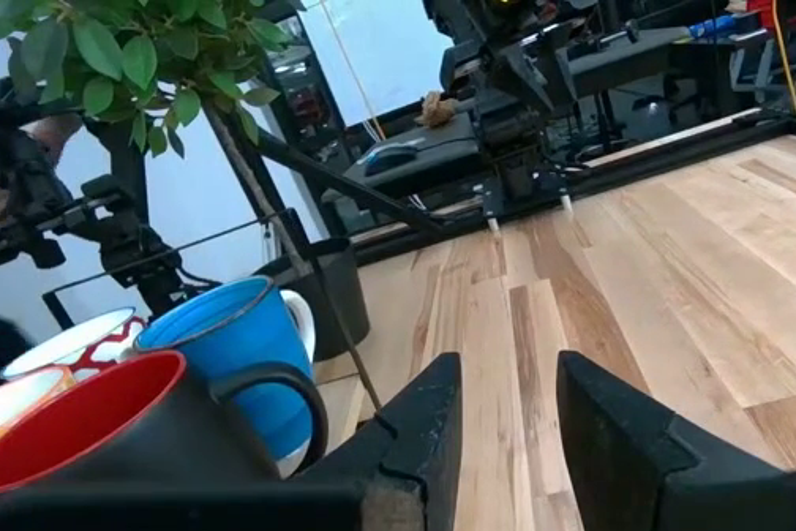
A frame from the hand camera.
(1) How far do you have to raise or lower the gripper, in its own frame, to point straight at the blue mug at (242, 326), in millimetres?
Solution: The gripper's vertical error to the blue mug at (242, 326), expressed in its own frame, is 69 millimetres down.
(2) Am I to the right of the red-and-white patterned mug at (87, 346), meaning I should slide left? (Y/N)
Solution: Y
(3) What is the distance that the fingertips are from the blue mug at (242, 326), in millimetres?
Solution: I'd put it at 228 millimetres.
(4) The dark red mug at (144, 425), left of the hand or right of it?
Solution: Pretty sure it's left.
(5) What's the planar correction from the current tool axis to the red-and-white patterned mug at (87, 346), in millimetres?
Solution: Move 256 millimetres left and 98 millimetres down.
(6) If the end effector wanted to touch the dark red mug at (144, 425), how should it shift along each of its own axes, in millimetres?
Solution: Move 135 millimetres left, 64 millimetres down and 70 millimetres forward.
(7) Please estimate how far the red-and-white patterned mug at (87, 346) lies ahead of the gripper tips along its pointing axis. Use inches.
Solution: Something like 7.9 inches.
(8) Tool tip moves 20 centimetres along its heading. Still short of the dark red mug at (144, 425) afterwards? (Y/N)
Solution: N
